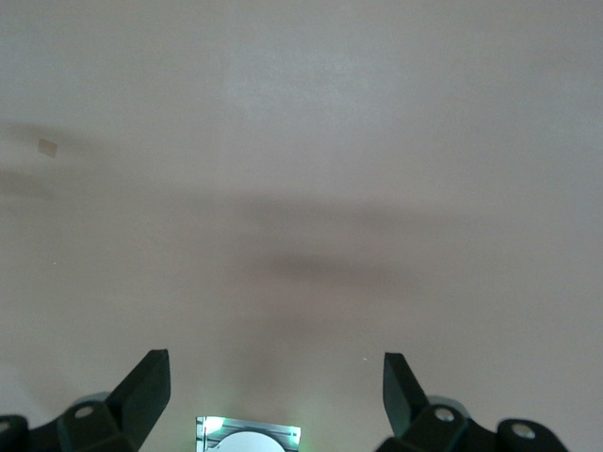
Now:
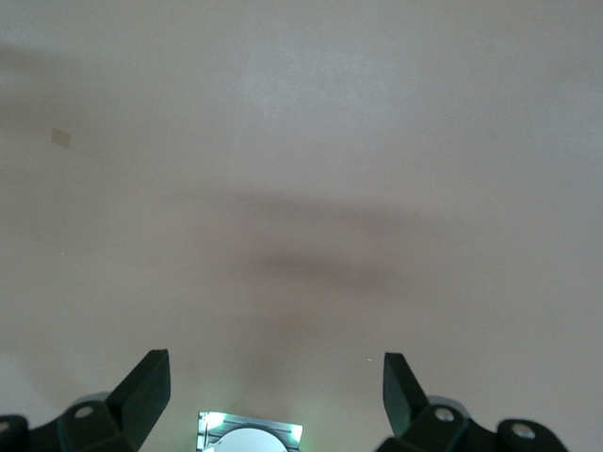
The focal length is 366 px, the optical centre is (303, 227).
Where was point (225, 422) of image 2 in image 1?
[224, 426]
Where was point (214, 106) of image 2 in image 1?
[198, 111]
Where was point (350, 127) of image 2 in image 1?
[334, 126]
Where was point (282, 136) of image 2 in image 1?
[267, 137]
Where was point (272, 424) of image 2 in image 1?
[271, 427]
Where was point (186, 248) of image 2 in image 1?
[176, 253]
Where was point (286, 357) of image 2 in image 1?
[282, 359]
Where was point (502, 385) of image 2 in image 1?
[500, 380]
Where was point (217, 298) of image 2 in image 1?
[209, 303]
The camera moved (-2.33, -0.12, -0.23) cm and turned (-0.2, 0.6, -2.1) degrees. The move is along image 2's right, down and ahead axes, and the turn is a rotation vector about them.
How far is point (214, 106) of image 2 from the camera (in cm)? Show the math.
In image 1: (198, 111)
Lens distortion: small
Without the rotation = (198, 111) rotated by (0.2, -0.6, 2.1) degrees = (198, 105)
Parallax in x = 198 − 214 = -16 px
Pixels from centre = 198 − 303 = -105 px
Depth = (focal length × move right − pixels from centre × move ahead) ÷ parallax = (366 × (-2.33) − (-105) × (-0.23)) ÷ (-16) = (-852.78 − 24.15) ÷ (-16) = -876.93 ÷ (-16) = 54.8 cm
